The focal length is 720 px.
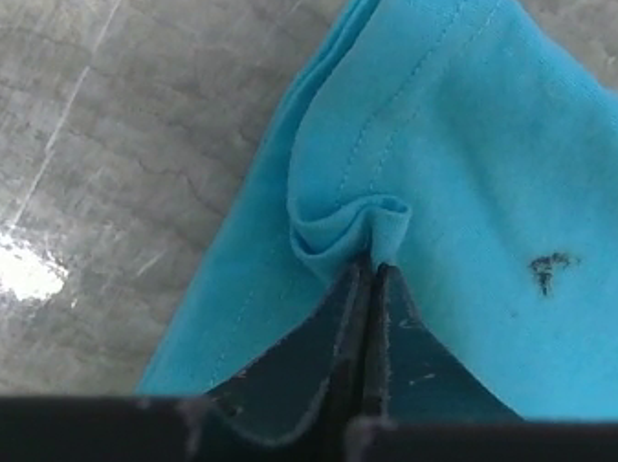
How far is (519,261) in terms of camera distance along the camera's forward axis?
0.531 ft

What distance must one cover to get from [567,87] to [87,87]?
0.098 meters

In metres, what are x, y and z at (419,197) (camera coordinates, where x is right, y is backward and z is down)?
(0.024, -0.153, -0.007)

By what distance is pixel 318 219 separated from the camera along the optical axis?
150 mm

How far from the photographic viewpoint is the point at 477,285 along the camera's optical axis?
16.1 cm

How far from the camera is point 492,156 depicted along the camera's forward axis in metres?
0.153

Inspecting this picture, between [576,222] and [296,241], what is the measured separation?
2.58 inches

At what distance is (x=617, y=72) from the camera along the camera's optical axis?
15.6cm

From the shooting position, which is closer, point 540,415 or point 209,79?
point 209,79

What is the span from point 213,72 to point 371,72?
0.101 feet

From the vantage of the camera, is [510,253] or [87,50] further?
[510,253]

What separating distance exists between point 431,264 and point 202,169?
0.053 m

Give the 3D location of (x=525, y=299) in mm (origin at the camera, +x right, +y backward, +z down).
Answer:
(51, -164, 16)

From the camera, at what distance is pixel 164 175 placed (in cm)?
14.4

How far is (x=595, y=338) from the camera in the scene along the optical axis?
0.170 meters

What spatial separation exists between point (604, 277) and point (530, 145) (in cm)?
3.9

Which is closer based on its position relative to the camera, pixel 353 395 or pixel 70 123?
pixel 353 395

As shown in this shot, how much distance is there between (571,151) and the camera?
15.5cm

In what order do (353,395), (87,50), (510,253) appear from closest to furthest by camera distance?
(353,395) < (87,50) < (510,253)

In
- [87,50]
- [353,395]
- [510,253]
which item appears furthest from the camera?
[510,253]

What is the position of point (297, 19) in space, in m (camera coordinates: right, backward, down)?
(-0.002, -0.141, -0.042)

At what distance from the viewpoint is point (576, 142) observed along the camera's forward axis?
154 millimetres

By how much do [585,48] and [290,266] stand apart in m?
0.081
